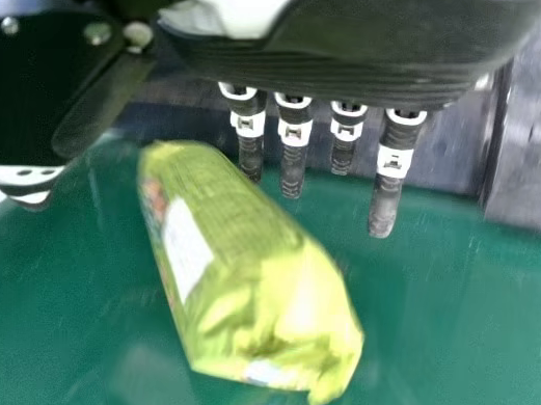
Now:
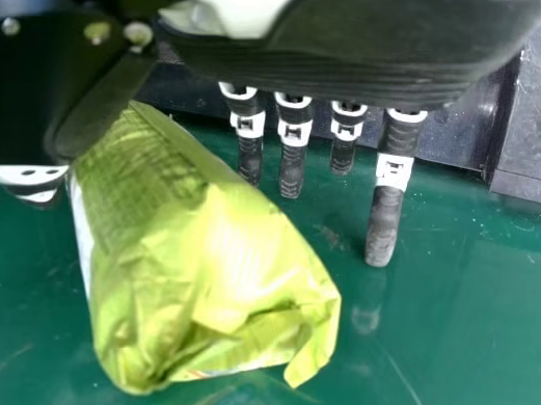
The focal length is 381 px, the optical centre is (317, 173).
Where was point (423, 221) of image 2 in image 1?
[422, 251]
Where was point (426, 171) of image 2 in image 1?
[427, 200]
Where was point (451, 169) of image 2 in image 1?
[448, 196]
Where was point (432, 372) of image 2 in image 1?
[423, 384]
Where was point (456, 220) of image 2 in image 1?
[452, 248]
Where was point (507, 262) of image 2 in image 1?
[496, 285]
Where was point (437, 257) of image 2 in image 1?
[433, 283]
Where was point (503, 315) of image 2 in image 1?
[488, 334]
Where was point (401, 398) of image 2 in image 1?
out of view
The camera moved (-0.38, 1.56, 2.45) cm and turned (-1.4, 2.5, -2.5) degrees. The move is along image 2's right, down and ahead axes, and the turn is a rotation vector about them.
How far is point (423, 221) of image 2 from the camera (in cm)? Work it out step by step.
In image 1: (422, 251)
Lens distortion: small
Corrected for the turn = (422, 251) rotated by (1.4, -2.5, 2.5) degrees = (401, 245)
Parallax in y = 245 - 221 = 24 px
Pixels from centre = 245 - 173 = 72 px
Depth = (focal length * move down - pixels from centre * move ahead) / parallax = (381 * 1.56 - 72 * 2.45) / 24 = (594.36 - 176.4) / 24 = 417.96 / 24 = 17.4 cm
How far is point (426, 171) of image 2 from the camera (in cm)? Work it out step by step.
In image 1: (427, 200)
Lens distortion: small
Corrected for the turn = (427, 200) rotated by (1.4, -2.5, 2.5) degrees = (408, 195)
Parallax in y = 195 - 171 = 24 px
Pixels from centre = 195 - 173 = 22 px
Depth = (focal length * move down - pixels from centre * move ahead) / parallax = (381 * 1.56 - 22 * 2.45) / 24 = (594.36 - 53.9) / 24 = 540.46 / 24 = 22.5 cm
